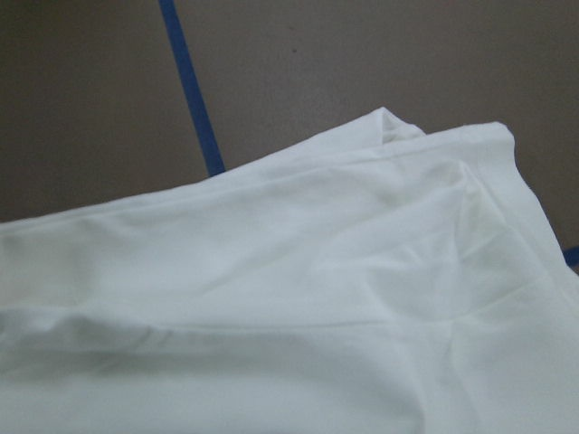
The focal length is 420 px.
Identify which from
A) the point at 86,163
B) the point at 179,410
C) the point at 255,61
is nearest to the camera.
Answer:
the point at 179,410

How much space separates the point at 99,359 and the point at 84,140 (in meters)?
0.128

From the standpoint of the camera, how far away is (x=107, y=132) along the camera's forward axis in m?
0.252

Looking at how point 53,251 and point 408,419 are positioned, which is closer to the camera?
point 408,419

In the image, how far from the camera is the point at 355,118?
0.267 m

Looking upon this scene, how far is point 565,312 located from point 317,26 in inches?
9.24

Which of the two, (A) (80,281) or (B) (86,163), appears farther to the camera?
(B) (86,163)

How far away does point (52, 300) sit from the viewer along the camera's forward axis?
0.205 meters

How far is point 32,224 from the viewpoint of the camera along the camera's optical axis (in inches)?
8.70

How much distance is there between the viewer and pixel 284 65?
0.280 meters

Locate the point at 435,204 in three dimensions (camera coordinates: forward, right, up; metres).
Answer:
(0.234, 0.081, 0.006)

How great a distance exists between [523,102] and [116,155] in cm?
26.3

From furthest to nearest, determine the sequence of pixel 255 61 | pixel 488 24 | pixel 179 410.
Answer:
pixel 488 24
pixel 255 61
pixel 179 410

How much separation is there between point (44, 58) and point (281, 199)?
0.609 feet

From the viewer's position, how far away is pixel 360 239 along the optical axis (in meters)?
0.225

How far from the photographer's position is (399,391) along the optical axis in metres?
0.201

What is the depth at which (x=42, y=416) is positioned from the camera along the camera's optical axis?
0.605 feet

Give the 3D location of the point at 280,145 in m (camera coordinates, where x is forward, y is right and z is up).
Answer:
(0.256, -0.007, 0.043)

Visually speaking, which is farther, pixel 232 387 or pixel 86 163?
pixel 86 163

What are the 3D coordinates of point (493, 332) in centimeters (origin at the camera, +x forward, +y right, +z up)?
(21.0, 10.2, -5.9)

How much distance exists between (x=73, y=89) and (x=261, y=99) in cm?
11.8

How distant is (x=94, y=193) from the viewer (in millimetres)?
235

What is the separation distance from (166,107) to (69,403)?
171 millimetres
